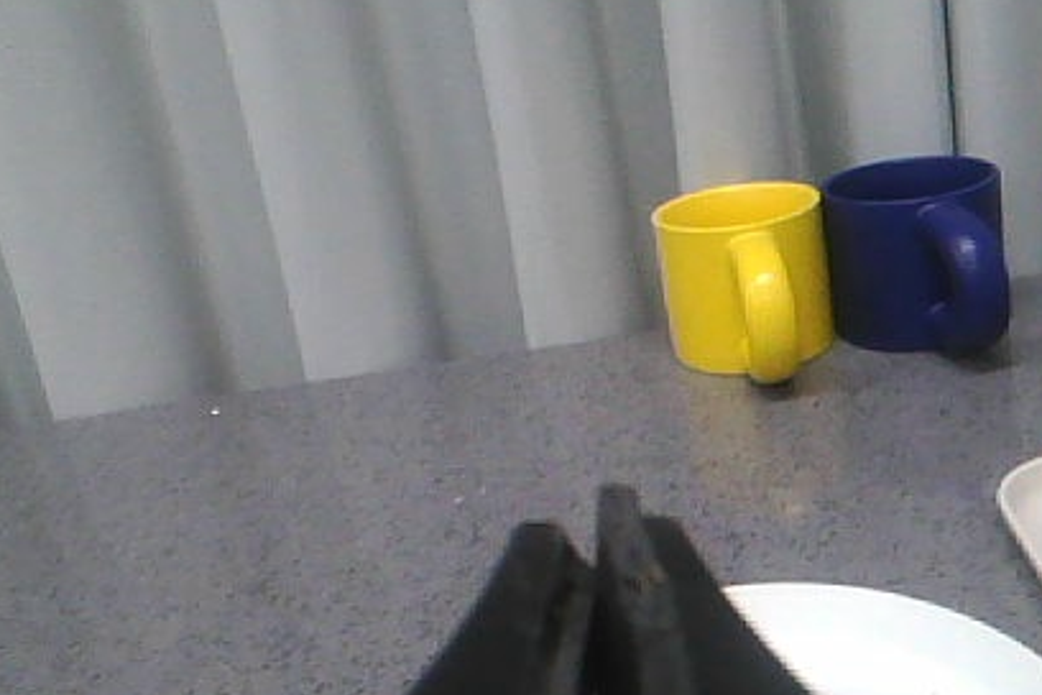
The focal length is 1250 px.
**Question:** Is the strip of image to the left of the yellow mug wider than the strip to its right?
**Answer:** yes

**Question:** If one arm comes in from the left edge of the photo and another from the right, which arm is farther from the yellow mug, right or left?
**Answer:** left

